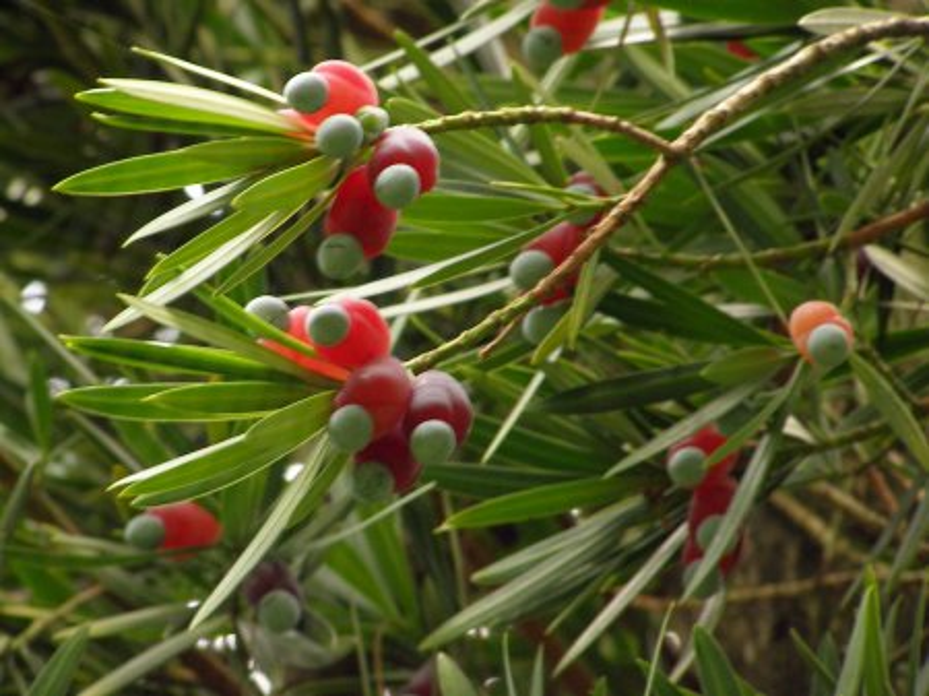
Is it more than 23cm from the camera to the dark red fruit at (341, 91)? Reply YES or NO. YES
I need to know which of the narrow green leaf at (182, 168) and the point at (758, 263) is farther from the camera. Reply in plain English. My answer is the point at (758, 263).
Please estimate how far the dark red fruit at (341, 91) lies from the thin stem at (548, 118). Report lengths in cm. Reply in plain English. Just about 4.3cm.
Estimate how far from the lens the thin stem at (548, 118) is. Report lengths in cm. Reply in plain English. Roughly 58.4cm from the viewpoint.
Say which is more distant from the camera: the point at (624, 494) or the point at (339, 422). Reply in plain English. The point at (624, 494), I'd say.
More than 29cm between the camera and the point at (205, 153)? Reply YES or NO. YES
